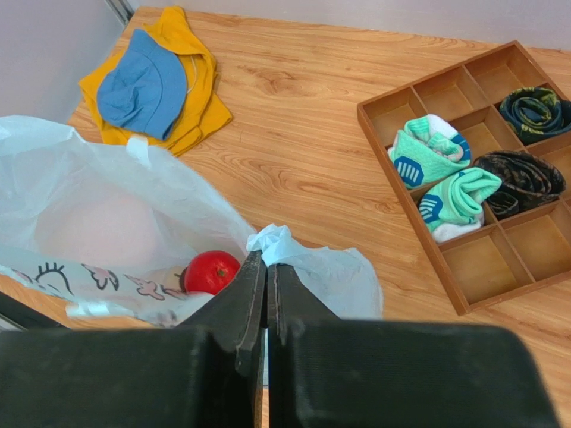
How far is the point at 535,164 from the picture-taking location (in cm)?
50.9

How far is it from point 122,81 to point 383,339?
876mm

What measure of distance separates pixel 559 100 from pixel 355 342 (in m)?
0.657

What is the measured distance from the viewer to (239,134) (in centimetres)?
70.3

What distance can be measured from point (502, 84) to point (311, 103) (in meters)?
0.308

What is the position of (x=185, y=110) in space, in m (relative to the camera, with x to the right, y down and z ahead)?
(-0.195, -0.201, 0.735)

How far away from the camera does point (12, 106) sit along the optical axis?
72.6 cm

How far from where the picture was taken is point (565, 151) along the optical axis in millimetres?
566

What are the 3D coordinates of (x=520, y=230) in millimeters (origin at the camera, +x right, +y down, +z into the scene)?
(322, 23, 541)

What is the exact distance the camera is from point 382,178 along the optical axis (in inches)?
24.20

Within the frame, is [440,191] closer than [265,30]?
Yes

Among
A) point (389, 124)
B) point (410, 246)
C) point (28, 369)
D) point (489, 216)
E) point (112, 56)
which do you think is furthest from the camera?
point (112, 56)

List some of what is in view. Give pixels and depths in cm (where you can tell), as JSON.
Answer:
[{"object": "wooden divided tray", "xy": [516, 160], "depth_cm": 51.9}, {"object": "yellow cloth", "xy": [204, 120], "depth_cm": 72.5}, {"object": "red apple", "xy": [210, 271]}]

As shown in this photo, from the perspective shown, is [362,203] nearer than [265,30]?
Yes

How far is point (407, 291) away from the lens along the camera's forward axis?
546mm

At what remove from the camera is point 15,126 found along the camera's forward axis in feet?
0.891

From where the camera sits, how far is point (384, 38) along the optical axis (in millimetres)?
715

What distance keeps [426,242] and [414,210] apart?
4.6cm
